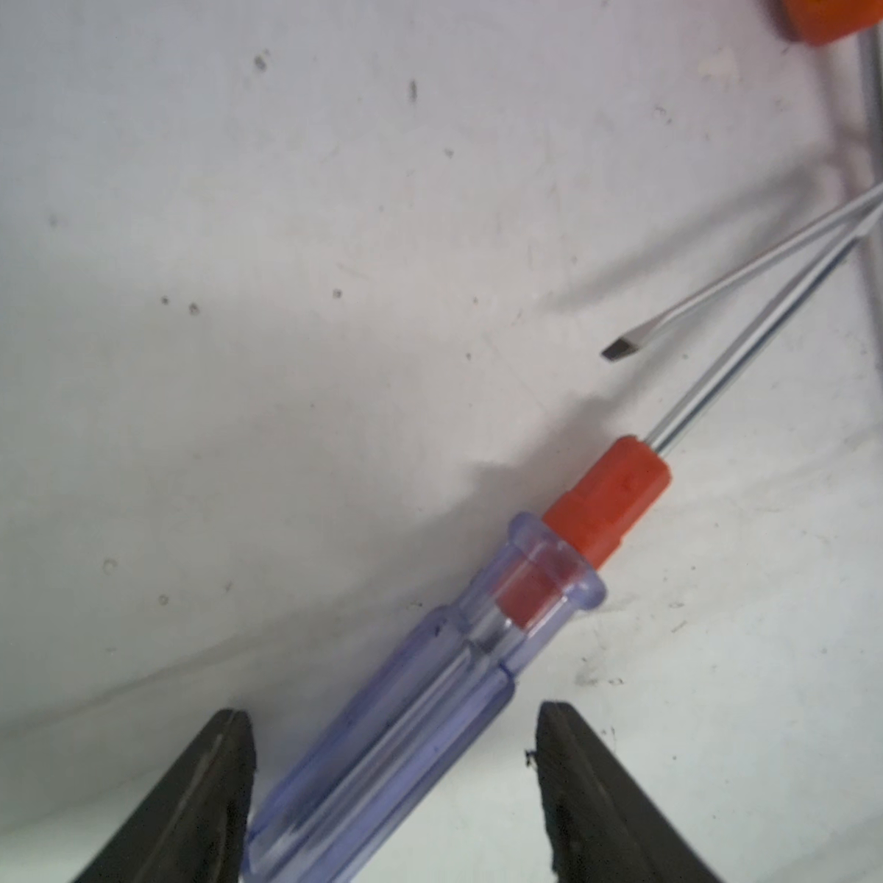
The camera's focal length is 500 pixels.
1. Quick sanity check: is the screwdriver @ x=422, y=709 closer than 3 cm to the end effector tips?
Yes.
